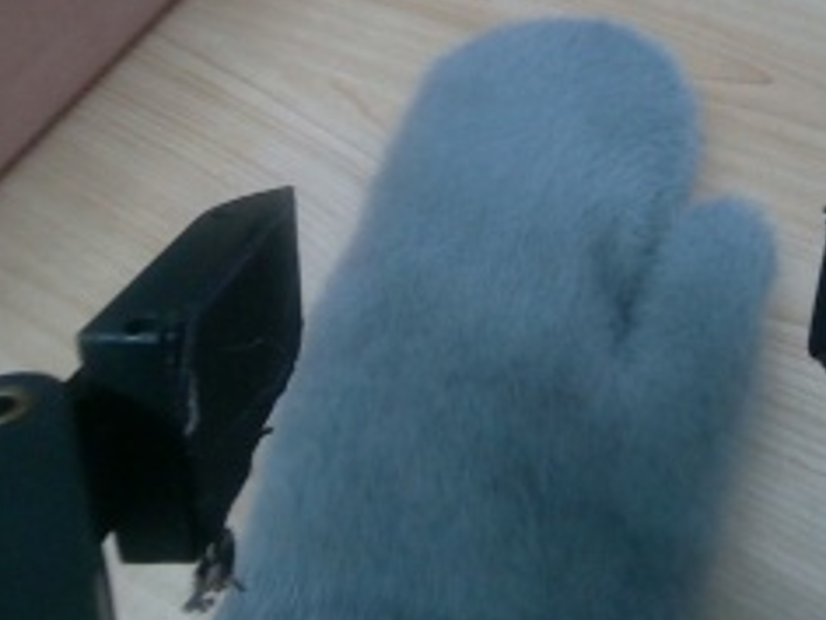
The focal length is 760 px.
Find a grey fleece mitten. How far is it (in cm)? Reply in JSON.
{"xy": [495, 467], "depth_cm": 14.5}
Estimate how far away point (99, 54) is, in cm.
24.4
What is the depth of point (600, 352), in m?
0.158
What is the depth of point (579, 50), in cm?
20.7
